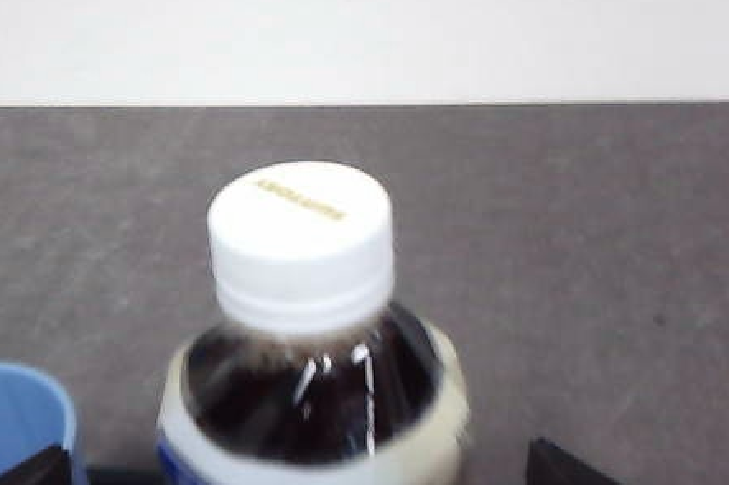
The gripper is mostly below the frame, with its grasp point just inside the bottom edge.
For a straight-on approach to the bottle, what lateral and vertical repositioning does the gripper need first, in centimeters? Answer: 0.1 centimetres to the right / 0.6 centimetres up
